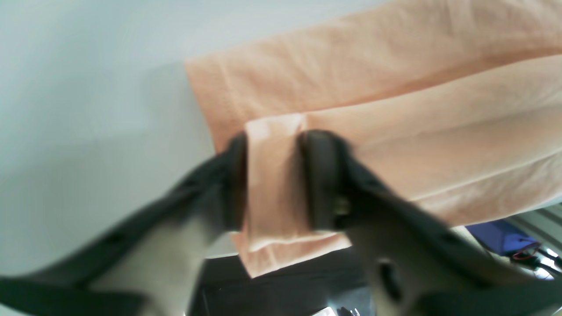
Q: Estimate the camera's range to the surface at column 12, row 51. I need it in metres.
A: 0.149 m
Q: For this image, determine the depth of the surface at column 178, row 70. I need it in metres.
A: 0.153 m
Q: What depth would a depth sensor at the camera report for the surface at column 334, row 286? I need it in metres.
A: 0.537 m
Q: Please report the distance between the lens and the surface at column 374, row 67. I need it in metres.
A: 0.136 m
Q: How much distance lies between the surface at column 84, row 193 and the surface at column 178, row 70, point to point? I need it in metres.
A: 0.117 m
